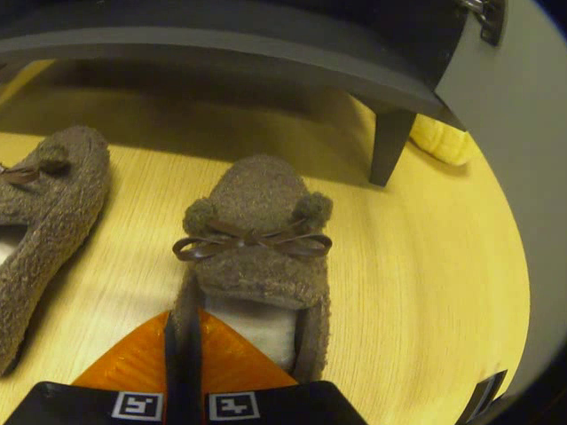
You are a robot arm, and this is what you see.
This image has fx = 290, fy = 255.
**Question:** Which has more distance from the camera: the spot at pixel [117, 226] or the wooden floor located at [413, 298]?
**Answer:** The wooden floor located at [413, 298] is more distant.

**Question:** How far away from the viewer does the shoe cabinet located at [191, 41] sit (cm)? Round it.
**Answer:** About 14 centimeters from the camera.

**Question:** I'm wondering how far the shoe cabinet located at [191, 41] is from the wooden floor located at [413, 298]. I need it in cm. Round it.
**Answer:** 28 centimeters

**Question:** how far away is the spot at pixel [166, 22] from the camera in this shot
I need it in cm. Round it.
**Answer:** Somewhere near 16 centimeters.

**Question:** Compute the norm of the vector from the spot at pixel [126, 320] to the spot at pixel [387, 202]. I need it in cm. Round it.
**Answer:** Close to 25 centimeters.

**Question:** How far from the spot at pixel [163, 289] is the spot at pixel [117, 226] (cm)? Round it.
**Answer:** 6 centimeters or so.

